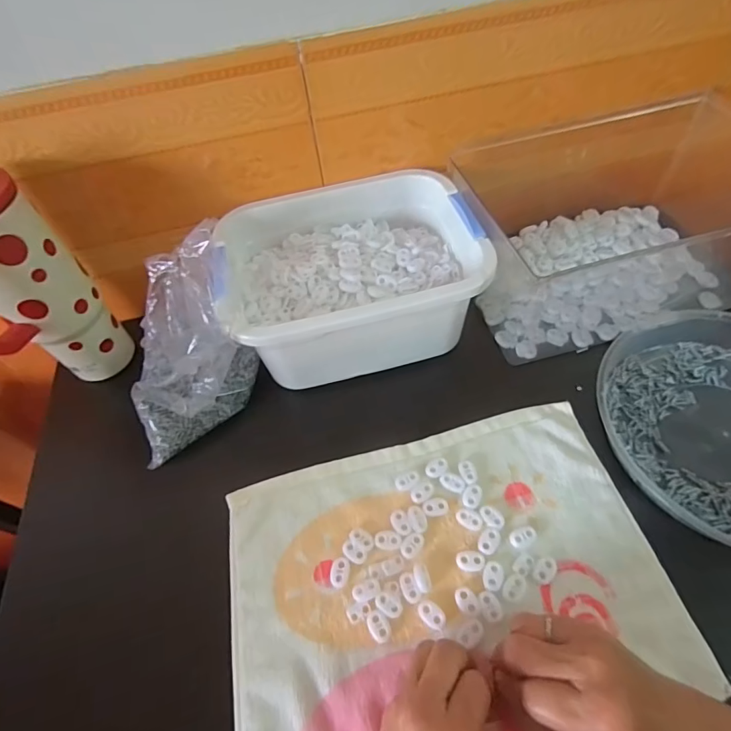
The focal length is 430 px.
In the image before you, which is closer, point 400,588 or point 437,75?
point 400,588

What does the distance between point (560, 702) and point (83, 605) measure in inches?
16.05

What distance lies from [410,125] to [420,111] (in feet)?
0.05

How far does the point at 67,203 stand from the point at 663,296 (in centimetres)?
63.9

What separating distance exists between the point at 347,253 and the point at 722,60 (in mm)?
468

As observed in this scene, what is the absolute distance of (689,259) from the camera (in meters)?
0.52

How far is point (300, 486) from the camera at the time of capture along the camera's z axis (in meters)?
0.40

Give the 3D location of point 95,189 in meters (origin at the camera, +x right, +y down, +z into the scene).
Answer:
(-0.264, -0.172, 0.426)

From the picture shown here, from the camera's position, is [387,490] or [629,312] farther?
[629,312]

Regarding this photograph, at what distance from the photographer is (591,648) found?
0.852 ft

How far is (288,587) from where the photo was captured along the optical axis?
35.2cm

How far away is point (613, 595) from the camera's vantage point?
1.087 feet

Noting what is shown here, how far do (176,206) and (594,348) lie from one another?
0.47m

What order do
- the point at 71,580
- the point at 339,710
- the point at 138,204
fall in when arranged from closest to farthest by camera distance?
the point at 339,710
the point at 71,580
the point at 138,204

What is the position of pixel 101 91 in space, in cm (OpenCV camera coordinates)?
(-22.3, -23.1, 36.7)

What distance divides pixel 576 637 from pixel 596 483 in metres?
0.15

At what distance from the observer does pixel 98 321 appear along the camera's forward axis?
1.503 feet

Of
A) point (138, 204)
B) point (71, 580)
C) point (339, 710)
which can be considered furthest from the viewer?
point (138, 204)

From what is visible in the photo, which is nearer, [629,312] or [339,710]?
[339,710]

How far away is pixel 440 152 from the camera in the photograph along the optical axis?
0.46 meters

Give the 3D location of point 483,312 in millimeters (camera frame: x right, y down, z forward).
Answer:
(135, -60, 495)

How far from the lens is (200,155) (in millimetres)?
425

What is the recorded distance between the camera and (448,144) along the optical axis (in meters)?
0.46
